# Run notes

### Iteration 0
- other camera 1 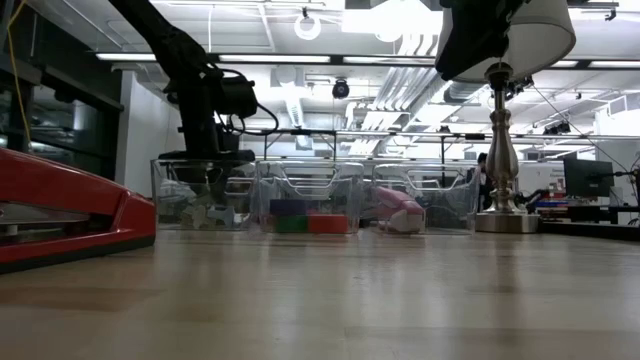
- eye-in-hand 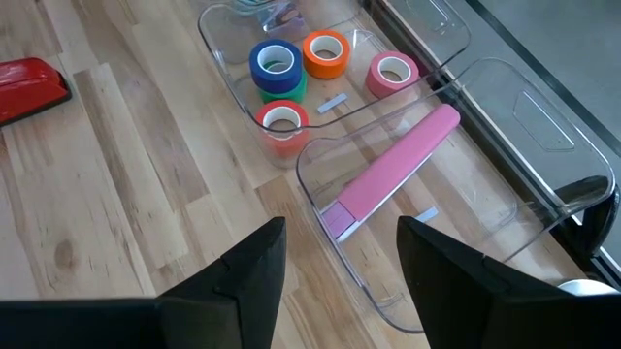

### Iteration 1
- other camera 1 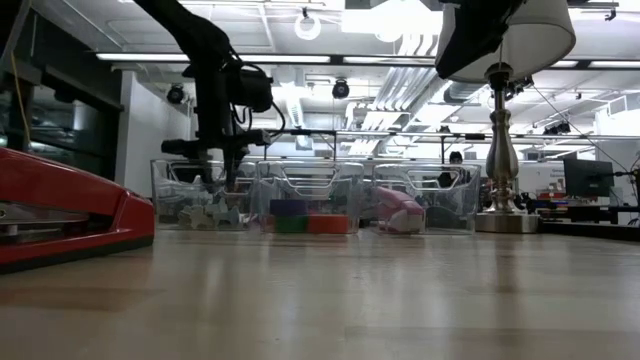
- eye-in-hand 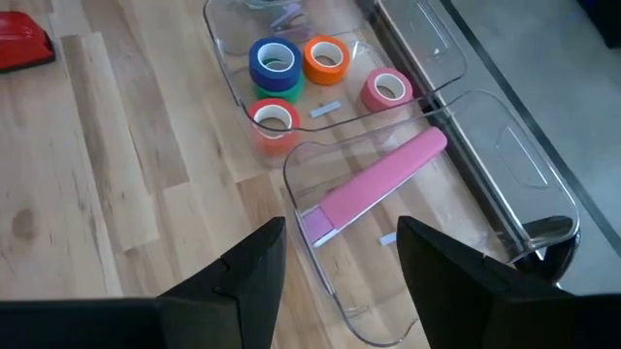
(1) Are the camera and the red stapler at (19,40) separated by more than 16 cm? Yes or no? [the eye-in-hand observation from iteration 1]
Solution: Yes.
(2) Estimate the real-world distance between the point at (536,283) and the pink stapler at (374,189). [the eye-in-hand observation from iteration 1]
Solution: Roughly 24.3 cm.
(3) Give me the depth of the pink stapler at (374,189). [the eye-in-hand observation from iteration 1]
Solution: Roughly 30.6 cm.
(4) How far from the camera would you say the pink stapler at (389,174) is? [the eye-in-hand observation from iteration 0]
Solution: Roughly 30.2 cm.
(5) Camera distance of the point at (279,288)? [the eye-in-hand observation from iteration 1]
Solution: Roughly 9.6 cm.
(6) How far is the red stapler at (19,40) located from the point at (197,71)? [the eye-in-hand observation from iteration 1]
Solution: Roughly 17.5 cm.
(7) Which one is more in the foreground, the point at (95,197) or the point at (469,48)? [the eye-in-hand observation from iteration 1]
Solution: The point at (95,197).
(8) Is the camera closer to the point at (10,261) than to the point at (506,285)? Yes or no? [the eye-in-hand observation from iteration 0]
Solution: No.
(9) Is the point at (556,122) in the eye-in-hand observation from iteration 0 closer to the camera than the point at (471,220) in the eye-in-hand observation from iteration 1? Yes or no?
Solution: Yes.
